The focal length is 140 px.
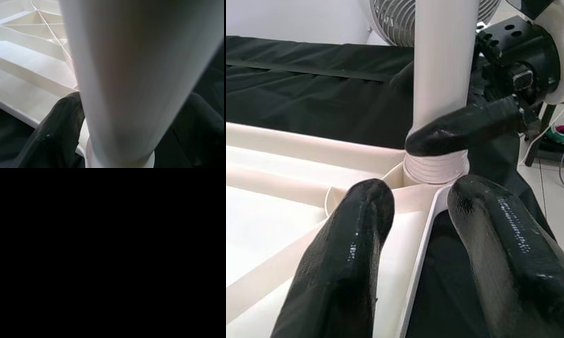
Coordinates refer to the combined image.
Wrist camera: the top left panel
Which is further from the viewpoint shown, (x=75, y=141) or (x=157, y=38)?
(x=75, y=141)

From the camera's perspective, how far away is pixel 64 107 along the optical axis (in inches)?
2.58

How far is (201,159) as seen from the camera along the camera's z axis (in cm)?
6.2

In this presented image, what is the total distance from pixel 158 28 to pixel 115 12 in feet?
0.03

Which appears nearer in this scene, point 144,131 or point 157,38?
point 157,38

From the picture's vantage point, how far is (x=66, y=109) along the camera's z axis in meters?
0.07

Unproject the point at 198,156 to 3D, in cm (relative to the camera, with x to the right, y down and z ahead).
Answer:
(3.9, 3.4, 6.4)

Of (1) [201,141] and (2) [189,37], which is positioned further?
(1) [201,141]

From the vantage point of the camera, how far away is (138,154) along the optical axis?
0.07 meters

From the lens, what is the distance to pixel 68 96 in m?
0.07

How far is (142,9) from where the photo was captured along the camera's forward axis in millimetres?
30

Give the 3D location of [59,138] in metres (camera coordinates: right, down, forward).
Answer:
(-0.021, 0.023, 0.057)

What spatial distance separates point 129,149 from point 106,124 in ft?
0.06

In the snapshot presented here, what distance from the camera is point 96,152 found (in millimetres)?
76

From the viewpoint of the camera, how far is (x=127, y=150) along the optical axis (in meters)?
0.06

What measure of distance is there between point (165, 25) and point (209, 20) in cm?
1.7
